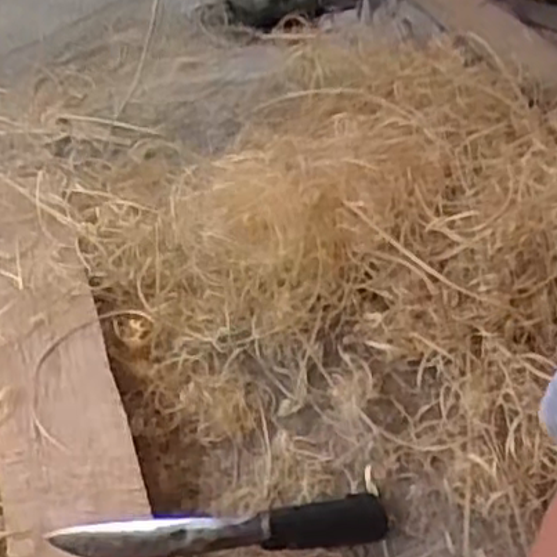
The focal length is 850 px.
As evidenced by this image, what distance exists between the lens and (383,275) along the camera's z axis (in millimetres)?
993

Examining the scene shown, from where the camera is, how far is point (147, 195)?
1.187 m

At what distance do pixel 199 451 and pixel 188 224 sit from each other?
27.0 centimetres

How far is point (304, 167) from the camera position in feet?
3.326

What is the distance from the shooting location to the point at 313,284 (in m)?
1.029

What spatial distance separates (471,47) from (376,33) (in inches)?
9.75

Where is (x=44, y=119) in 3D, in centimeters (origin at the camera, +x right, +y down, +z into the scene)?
(-35.2, -24.0, 127.2)

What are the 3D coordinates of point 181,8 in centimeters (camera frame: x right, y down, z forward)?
(-19.2, -53.4, 165.0)

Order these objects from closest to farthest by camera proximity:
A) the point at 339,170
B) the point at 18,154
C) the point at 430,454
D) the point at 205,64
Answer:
the point at 430,454 → the point at 339,170 → the point at 18,154 → the point at 205,64

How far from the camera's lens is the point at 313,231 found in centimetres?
100.6

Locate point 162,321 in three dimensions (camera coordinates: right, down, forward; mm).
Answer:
(-133, 49, 984)

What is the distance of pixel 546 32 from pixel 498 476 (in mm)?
668

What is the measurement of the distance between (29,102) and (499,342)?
87.2cm

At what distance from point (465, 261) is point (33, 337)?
0.477 meters

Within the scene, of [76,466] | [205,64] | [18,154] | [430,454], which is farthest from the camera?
[205,64]

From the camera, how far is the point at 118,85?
56.25 inches

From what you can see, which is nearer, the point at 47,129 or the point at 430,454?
the point at 430,454

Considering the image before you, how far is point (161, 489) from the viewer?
88.1 cm

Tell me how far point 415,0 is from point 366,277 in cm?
53.3

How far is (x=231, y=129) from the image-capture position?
1.308 metres

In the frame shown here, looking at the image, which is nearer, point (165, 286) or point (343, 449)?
point (343, 449)

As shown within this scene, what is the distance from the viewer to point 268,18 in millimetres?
1679

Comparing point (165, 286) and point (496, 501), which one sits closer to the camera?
point (496, 501)
